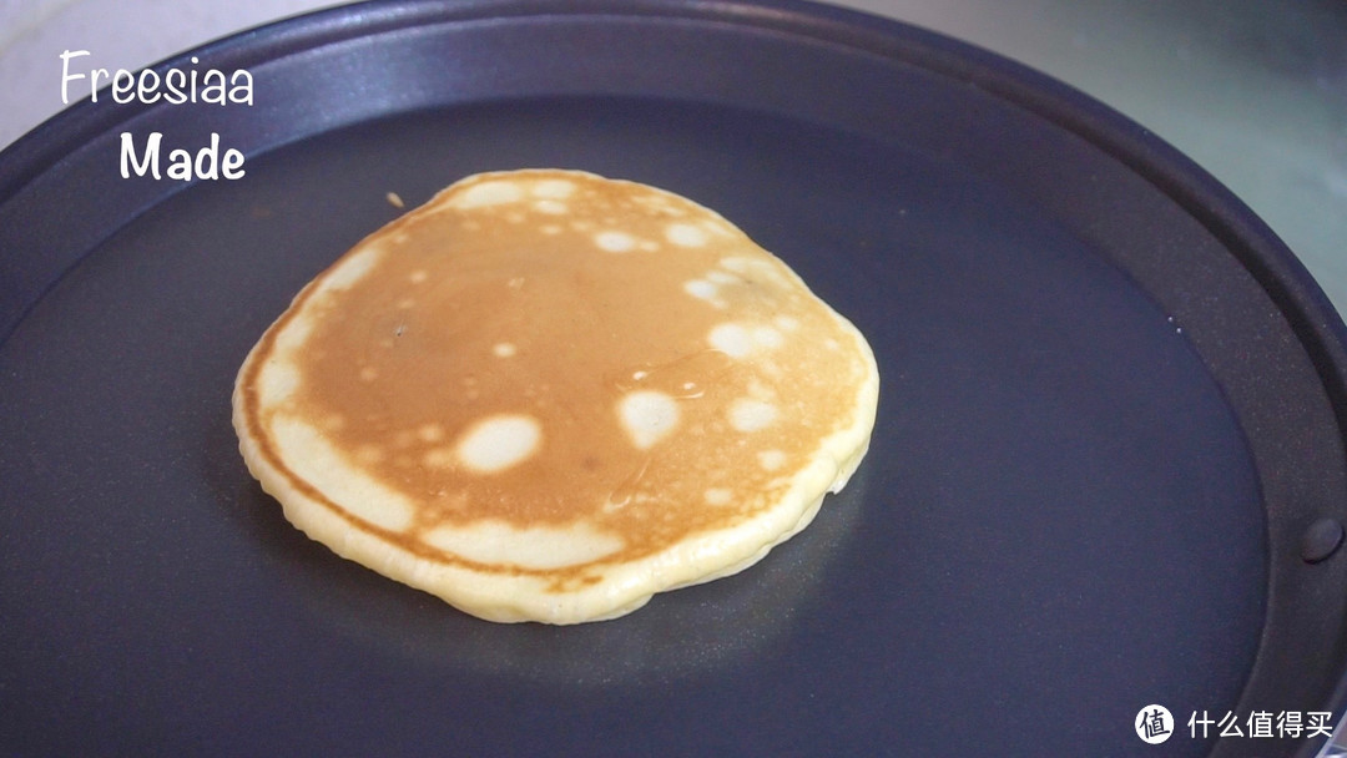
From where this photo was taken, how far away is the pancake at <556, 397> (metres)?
0.307 m, roughly.
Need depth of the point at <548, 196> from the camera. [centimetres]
Around 35.4 cm.
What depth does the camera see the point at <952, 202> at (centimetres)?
Estimated at 37.1 cm.
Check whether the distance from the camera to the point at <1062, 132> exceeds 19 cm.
Yes.
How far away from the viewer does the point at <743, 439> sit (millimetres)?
Around 302 mm.
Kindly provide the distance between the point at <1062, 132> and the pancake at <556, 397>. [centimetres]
Just about 13.8 cm.
